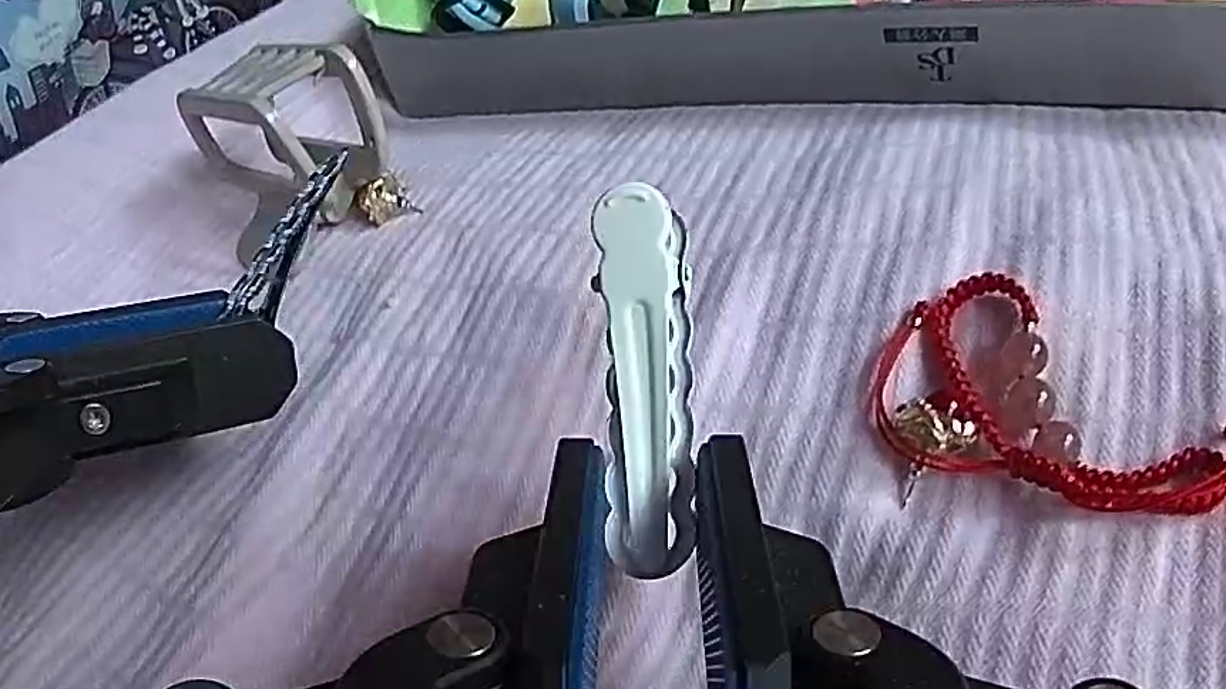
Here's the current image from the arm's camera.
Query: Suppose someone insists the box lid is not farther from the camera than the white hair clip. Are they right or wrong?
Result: wrong
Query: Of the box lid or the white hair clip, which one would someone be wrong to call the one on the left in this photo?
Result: the box lid
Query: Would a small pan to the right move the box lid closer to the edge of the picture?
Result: no
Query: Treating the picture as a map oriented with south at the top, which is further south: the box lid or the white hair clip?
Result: the box lid
